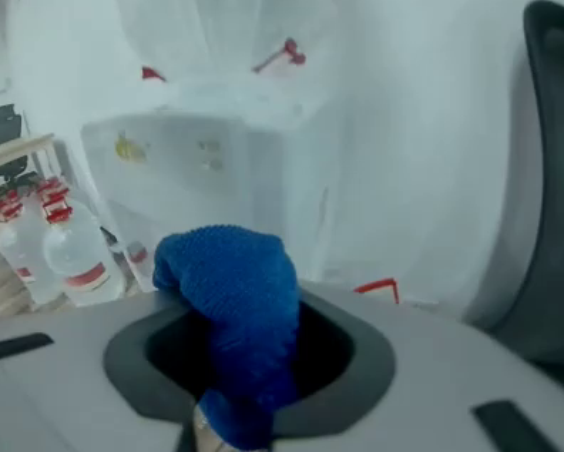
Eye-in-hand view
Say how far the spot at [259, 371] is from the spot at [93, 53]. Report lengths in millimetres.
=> Estimated: 952 millimeters.
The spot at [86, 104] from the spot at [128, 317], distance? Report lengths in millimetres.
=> The distance is about 1025 millimeters.
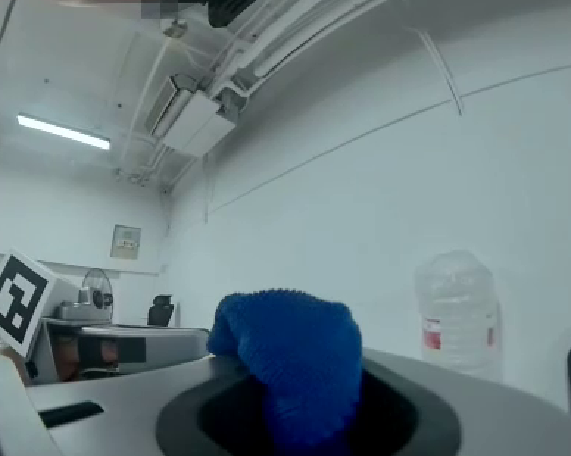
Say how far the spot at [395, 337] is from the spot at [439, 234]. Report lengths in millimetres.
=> Estimated: 480 millimeters.
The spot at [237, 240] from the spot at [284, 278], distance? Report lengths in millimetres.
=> The distance is about 683 millimeters.
